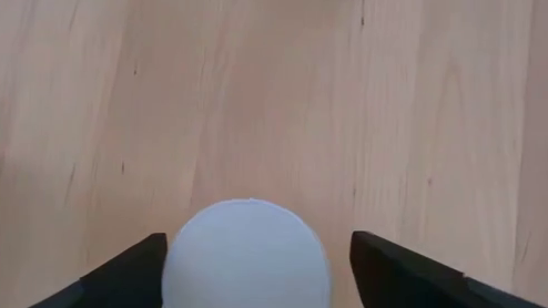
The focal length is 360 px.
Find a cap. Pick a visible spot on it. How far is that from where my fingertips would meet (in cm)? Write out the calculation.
Where the fingertips would meet: at (266, 254), depth ≈ 10.9 cm
Cap: at (245, 284), depth ≈ 9.1 cm
Ahead = object depth − fingertip depth = 9.1 − 10.9 = -1.8 cm
Right of the fingertips ≈ -0.7 cm
Down from the fingertips ≈ 0.5 cm
Distance = √(ahead² + right² + down²) = √((-1.8)² + (-0.7)² + 0.5²) = 2.0 cm
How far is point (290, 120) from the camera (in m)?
0.164
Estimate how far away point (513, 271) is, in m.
0.148
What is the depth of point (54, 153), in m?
0.171
